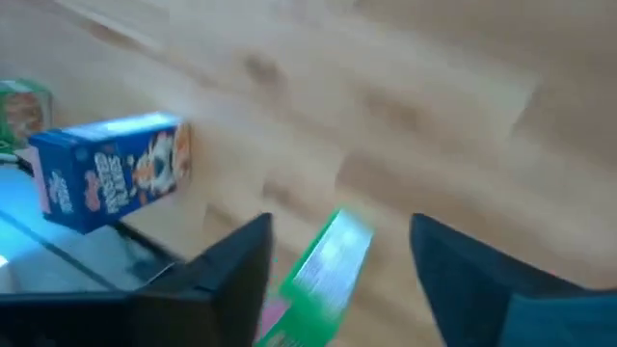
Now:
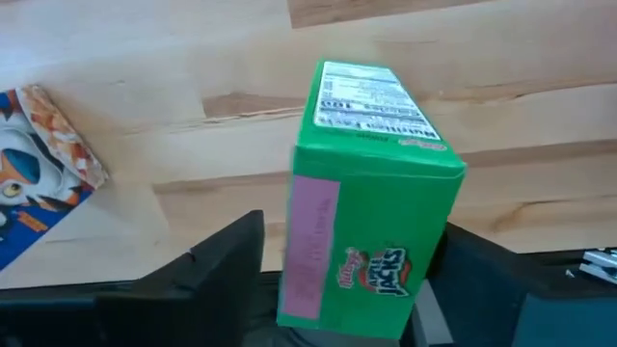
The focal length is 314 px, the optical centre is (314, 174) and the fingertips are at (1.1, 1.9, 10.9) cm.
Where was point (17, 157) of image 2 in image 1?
[157, 162]
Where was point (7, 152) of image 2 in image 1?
[155, 158]
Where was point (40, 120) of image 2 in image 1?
[178, 143]
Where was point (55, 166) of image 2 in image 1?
[169, 171]
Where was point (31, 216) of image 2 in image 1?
[144, 195]
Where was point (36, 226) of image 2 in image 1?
[143, 201]
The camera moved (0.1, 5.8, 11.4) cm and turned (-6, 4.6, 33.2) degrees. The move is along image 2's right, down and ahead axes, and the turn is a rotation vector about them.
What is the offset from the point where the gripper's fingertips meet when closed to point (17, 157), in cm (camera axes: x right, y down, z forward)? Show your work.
In image 1: (157, 162)
Lens distortion: small
With the camera's turn undone = (157, 162) rotated by (6, -4.6, -33.2) degrees = (137, 228)
Disparity in x = 137 − 17 = 120 px
Pixels from centre = 137 − 314 = -177 px
Depth = (focal length × move right − pixels from centre × move ahead) ÷ disparity = (314 × 0.1 − (-177) × 11.4) ÷ 120 = (31.4 − (-2017.8)) ÷ 120 = 2049.2 ÷ 120 = 17.1 cm
Right of the camera ≈ -16.4 cm
Down from the camera ≈ -0.9 cm
From the fingertips = (right, down, depth) − fingertips = (-16.4, -0.9, 17.1) − (1.1, 1.9, 10.9) = (-17.5, -2.8, 6.2) cm
Between the fingers? no
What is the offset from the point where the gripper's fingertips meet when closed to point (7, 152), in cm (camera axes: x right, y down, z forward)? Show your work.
In image 1: (155, 158)
Lens distortion: small
With the camera's turn undone = (155, 158) rotated by (6, -4.6, -33.2) degrees = (133, 226)
Disparity in x = 133 − 7 = 126 px
Pixels from centre = 133 − 314 = -181 px
Depth = (focal length × move right − pixels from centre × move ahead) ÷ disparity = (314 × 0.1 − (-181) × 11.4) ÷ 126 = (31.4 − (-2063.4)) ÷ 126 = 2094.8 ÷ 126 = 16.6 cm
Right of the camera ≈ -16.5 cm
Down from the camera ≈ -1.2 cm
From the fingertips = (right, down, depth) − fingertips = (-16.5, -1.2, 16.6) − (1.1, 1.9, 10.9) = (-17.6, -3.1, 5.7) cm
Between the fingers? no
